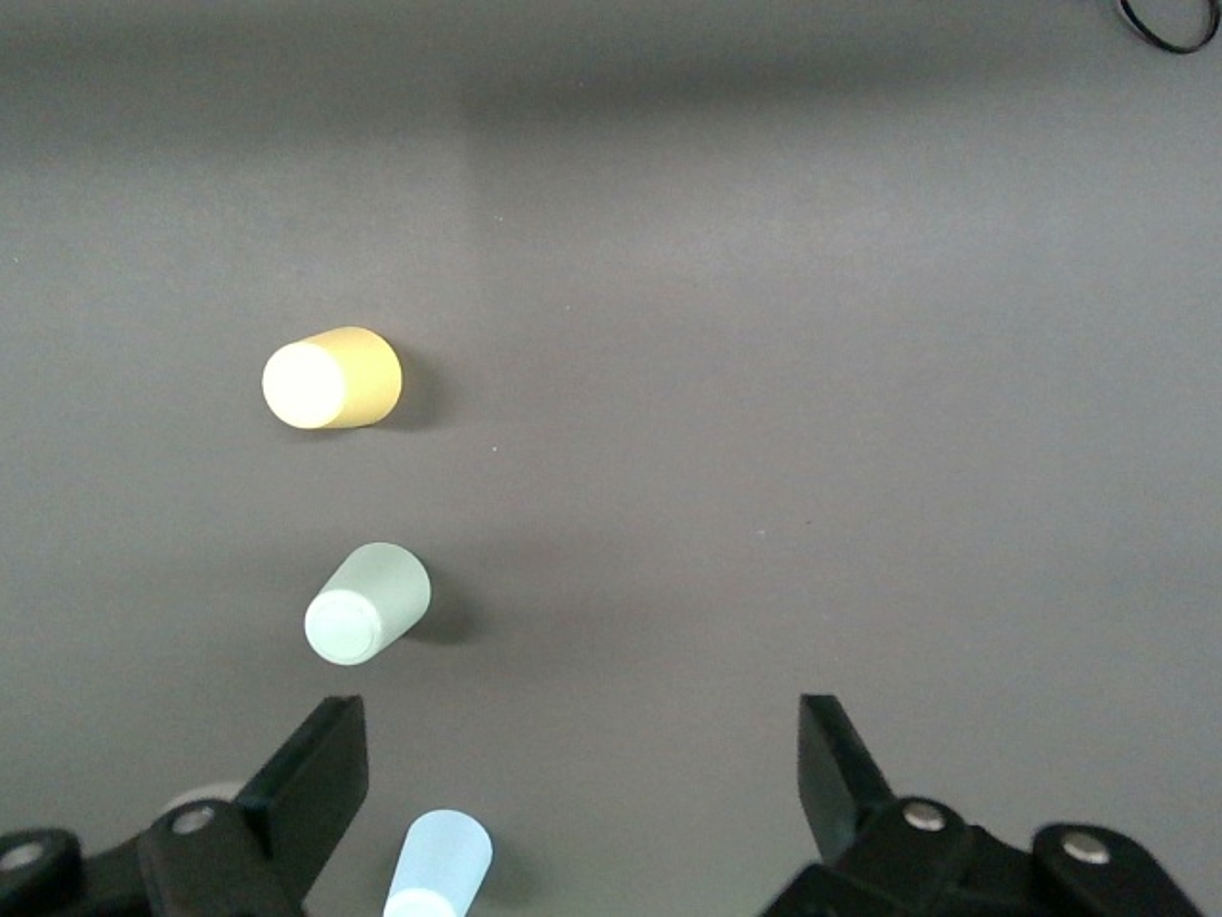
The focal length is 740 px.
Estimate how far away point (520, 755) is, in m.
0.62
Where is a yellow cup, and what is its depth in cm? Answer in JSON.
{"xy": [331, 379], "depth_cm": 48.1}
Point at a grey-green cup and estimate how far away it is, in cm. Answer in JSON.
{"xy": [369, 602], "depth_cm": 51.0}
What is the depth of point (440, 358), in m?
0.56
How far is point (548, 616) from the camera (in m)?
0.60
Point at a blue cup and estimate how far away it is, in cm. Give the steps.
Pixel: (440, 864)
Edge pixels: (400, 857), (482, 882)
Size in the image = √((482 - 400)² + (882 - 857)²) = 86 px
Real size ≈ 7.0 cm
Depth = focal length · real size / size in the image = 740 · 7.0 / 86 = 60.2 cm
